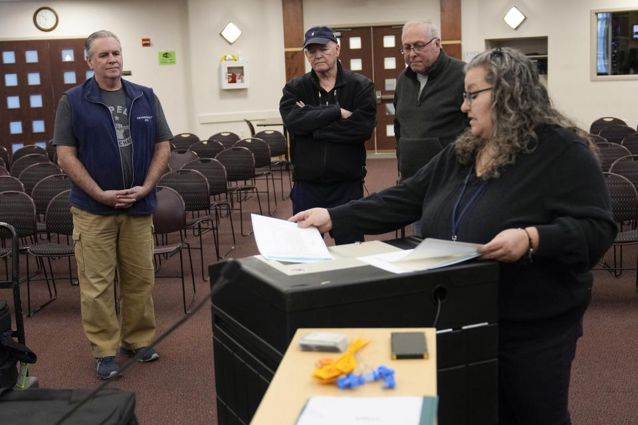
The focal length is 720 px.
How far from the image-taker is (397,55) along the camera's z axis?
47.9 ft

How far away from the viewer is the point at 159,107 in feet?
12.6

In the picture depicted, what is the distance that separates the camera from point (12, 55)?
47.0 feet

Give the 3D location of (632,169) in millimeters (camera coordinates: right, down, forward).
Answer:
(2510, -349, 5773)

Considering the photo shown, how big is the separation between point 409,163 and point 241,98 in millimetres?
10932

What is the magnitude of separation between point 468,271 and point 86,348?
3254 mm

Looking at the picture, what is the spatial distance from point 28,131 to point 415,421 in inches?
591

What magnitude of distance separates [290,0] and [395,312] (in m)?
13.4

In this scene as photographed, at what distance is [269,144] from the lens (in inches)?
416

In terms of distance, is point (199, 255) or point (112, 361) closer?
point (112, 361)

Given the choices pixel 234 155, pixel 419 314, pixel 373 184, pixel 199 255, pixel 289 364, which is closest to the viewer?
pixel 289 364

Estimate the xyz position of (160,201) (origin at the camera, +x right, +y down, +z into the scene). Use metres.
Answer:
(-1.17, -0.08, 5.32)

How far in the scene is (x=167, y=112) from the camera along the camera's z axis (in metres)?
14.7

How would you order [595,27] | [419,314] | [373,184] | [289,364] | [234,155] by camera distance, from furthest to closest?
[595,27] > [373,184] > [234,155] > [419,314] > [289,364]

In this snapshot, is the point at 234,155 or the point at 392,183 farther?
the point at 392,183

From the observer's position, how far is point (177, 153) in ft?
28.2

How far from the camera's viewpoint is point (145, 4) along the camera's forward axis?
14.3m

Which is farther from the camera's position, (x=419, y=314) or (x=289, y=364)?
(x=419, y=314)

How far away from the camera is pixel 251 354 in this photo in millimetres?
1733

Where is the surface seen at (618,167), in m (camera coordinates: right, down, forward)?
(2.42, -0.37, 5.83)

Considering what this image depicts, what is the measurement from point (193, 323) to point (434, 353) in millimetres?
3491

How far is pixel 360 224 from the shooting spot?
226cm

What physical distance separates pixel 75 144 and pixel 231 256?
123 inches
